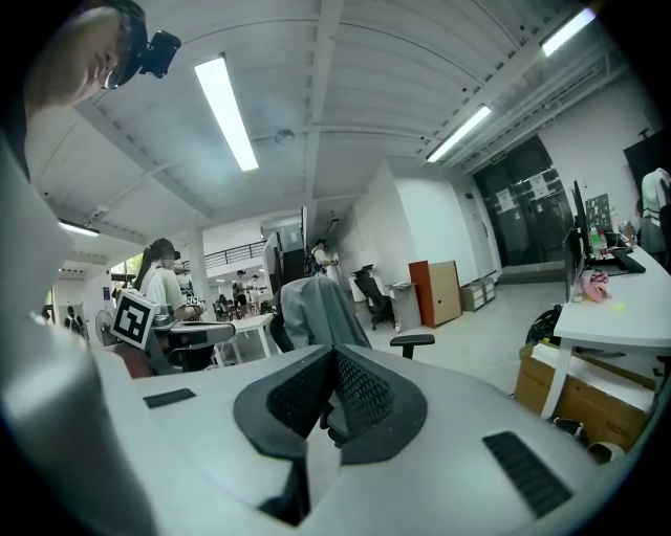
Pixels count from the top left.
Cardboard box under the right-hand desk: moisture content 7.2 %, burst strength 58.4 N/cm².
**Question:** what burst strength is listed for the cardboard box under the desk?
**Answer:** 58.4 N/cm²

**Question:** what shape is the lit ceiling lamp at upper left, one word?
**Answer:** Rectangular

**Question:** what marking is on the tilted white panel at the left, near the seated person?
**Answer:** It has a black-and-white square fiducial marker printed on it.

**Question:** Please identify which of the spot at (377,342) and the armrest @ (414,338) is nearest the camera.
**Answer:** armrest @ (414,338)

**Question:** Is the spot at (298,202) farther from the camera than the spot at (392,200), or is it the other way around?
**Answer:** spot at (298,202)

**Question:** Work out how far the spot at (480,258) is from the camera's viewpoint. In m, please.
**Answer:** 2.59

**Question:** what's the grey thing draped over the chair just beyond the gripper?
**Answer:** It's a grey jacket or similar piece of cloth hung over the chair back.

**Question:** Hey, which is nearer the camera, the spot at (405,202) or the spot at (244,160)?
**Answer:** spot at (244,160)

